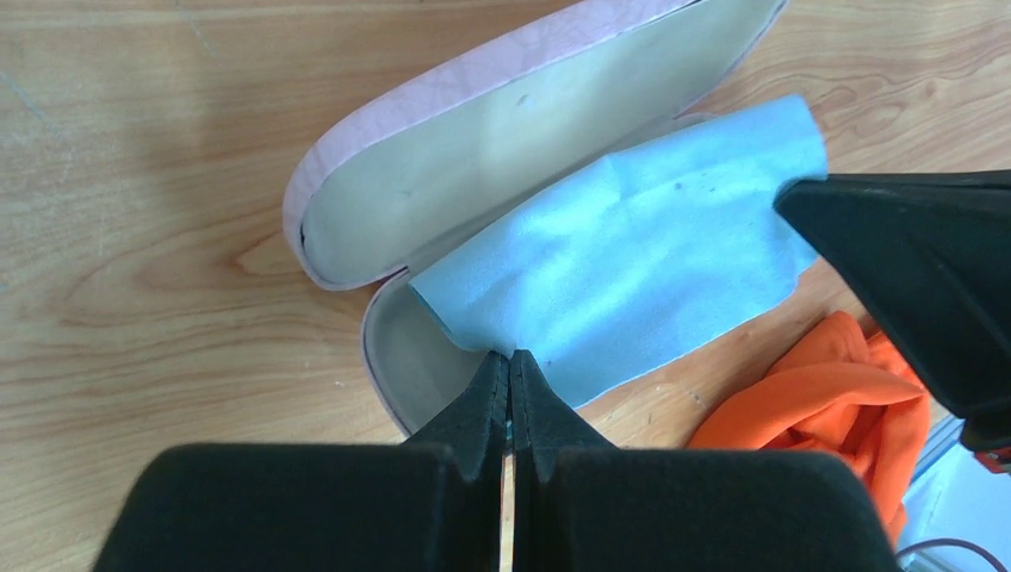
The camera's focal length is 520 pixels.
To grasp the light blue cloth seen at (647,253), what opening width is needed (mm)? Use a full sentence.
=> The span of the light blue cloth seen at (647,253) from edge to edge is 66 millimetres.
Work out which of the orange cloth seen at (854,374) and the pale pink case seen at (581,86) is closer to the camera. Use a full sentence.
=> Of the orange cloth seen at (854,374) and the pale pink case seen at (581,86), nearest the camera position is the pale pink case.
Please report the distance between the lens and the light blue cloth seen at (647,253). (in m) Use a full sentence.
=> The light blue cloth seen at (647,253) sits 0.161 metres from the camera.
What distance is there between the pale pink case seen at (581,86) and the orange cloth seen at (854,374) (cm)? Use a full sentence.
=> Taking depth into account, the pale pink case seen at (581,86) and the orange cloth seen at (854,374) are 22.1 centimetres apart.
